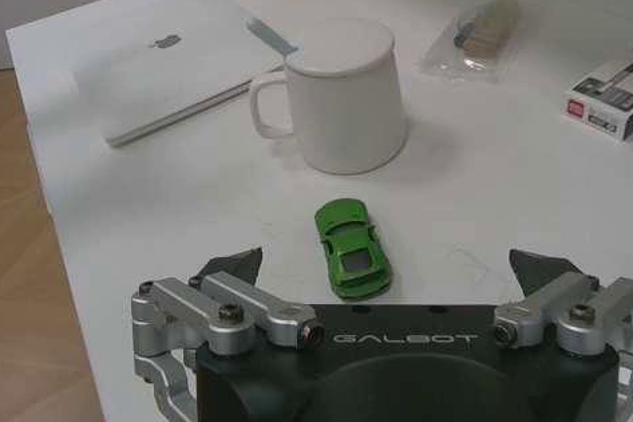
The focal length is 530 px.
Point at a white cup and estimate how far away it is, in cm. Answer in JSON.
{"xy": [339, 78], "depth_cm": 36.6}
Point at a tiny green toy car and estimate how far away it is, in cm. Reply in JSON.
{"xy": [360, 272], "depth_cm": 31.4}
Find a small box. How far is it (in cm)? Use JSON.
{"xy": [616, 98], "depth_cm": 41.9}
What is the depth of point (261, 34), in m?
0.38
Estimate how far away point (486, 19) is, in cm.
56.5
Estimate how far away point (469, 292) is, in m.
0.32
